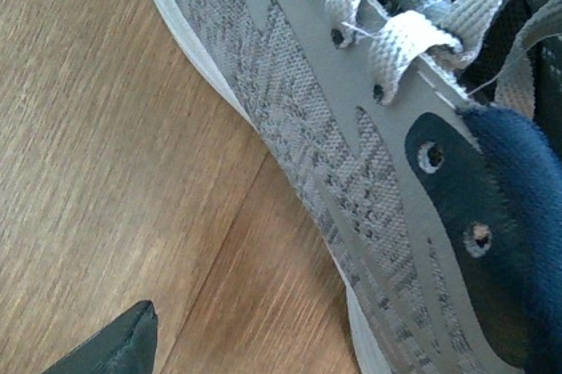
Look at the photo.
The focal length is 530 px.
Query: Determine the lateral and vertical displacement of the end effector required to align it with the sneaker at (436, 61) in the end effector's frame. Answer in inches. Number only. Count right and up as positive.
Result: [0.3, 1.8]
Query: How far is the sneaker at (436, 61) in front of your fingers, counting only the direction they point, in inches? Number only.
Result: 0.3
